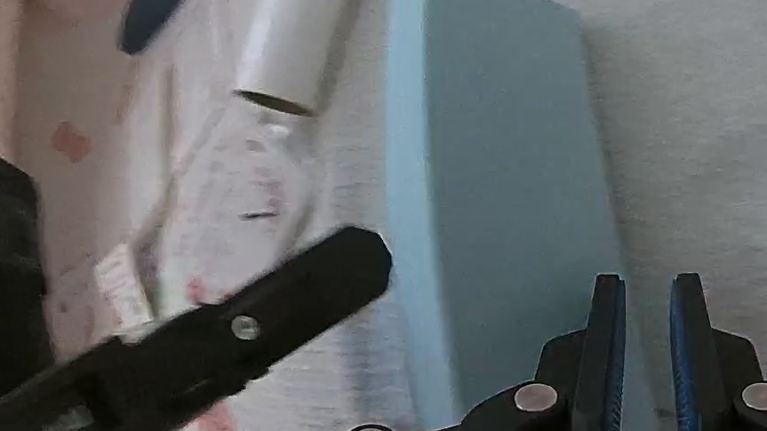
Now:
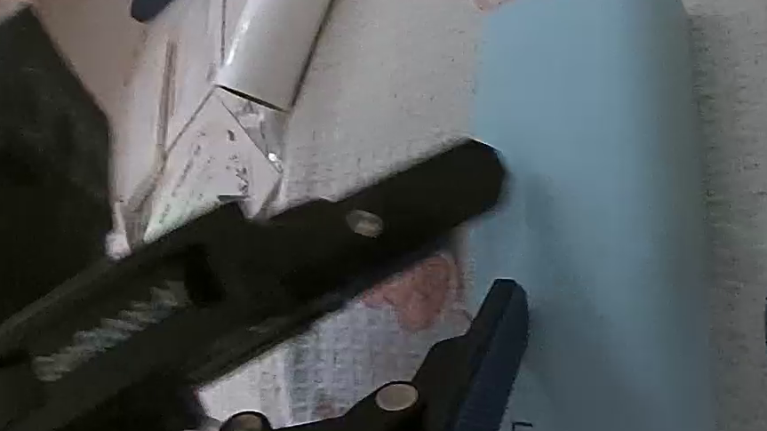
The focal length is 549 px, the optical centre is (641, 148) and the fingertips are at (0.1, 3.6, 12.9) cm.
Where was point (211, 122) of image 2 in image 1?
[230, 134]
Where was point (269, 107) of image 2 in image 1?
[296, 112]
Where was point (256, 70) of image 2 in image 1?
[279, 75]
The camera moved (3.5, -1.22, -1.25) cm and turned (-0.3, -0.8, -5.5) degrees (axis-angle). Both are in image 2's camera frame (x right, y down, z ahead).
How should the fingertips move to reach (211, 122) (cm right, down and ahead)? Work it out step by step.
In image 1: (230, 134)
Lens distortion: too large to triangulate
Depth ≈ 21.1 cm
Right of the camera ≈ -21.5 cm
Down from the camera ≈ -1.3 cm
From the fingertips = (right, down, depth) - fingertips = (-21.5, -1.3, 21.1) - (0.1, 3.6, 12.9) = (-21.6, -4.9, 8.2) cm
Between the fingers? no
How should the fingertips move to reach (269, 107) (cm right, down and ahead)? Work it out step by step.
In image 1: (296, 112)
Lens distortion: too large to triangulate
Depth ≈ 22.4 cm
Right of the camera ≈ -18.3 cm
Down from the camera ≈ -2.1 cm
From the fingertips = (right, down, depth) - fingertips = (-18.3, -2.1, 22.4) - (0.1, 3.6, 12.9) = (-18.4, -5.7, 9.5) cm
Between the fingers? no
